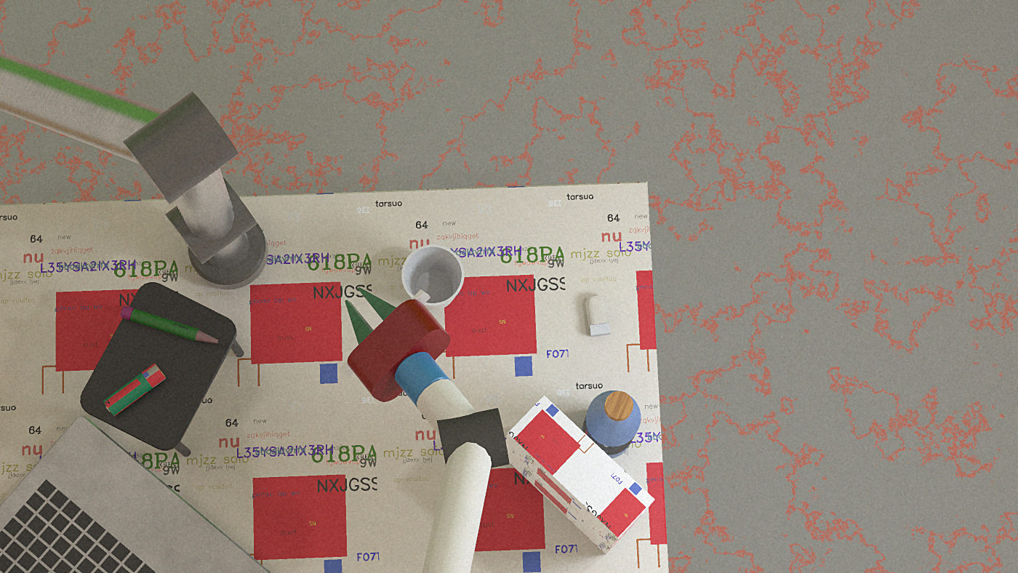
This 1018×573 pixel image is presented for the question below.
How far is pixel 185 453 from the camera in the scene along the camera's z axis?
93.60 inches

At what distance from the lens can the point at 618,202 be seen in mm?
2469

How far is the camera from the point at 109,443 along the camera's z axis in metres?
2.393

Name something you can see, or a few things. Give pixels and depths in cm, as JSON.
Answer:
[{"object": "box", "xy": [576, 474], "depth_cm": 217.7}, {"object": "cup", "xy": [433, 275], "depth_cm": 244.5}]

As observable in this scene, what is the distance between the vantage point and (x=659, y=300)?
3.159 m

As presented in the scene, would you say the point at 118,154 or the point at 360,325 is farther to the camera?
the point at 360,325

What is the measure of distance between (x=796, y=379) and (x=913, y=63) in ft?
1.771

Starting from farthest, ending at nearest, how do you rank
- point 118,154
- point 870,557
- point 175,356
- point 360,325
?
1. point 870,557
2. point 175,356
3. point 360,325
4. point 118,154

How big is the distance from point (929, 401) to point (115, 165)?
4.264 feet

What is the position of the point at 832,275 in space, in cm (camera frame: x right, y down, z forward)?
(49.7, -1.6, 317.0)

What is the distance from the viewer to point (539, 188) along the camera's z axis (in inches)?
97.30

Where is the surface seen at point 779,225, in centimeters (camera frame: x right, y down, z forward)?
(41.8, -9.5, 318.5)

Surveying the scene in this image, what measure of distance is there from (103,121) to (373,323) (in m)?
0.651

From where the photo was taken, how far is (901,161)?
3.207 meters

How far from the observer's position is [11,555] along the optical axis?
2365 mm

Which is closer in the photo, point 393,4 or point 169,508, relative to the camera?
point 169,508

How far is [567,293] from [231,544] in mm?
489

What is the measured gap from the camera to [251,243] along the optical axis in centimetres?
241.9
